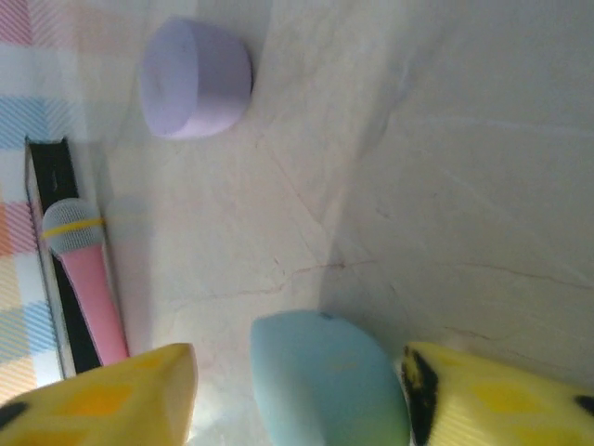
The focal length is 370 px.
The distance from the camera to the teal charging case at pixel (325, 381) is 8.6 centimeters.
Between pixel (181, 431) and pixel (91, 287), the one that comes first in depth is pixel (181, 431).
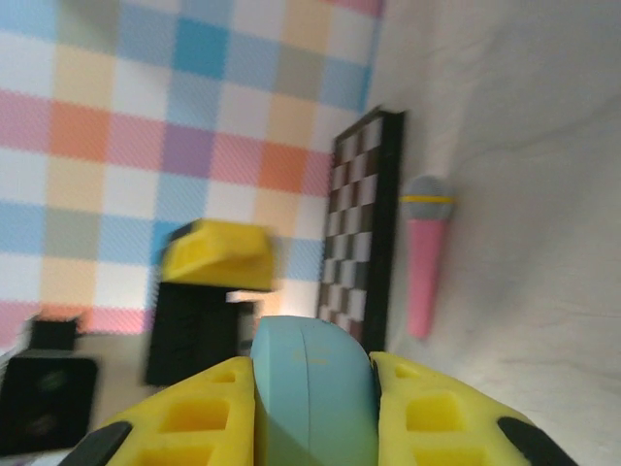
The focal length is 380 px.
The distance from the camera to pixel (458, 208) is 40.7 centimeters.
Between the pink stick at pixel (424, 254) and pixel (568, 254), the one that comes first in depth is pixel (568, 254).
